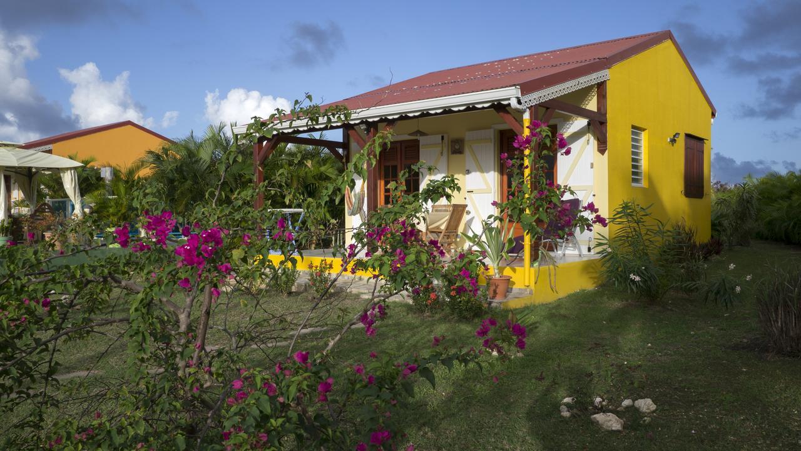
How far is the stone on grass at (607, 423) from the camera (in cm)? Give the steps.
Edges: (592, 420), (623, 421)
Physical size ≈ 18.5 cm
Apparent size = √((623 - 592)² + (421 - 420)²) = 31 px
Focal length ≈ 600 px
Depth = focal length · physical size / apparent size = 600 · 18.5 / 31 = 358.1 cm
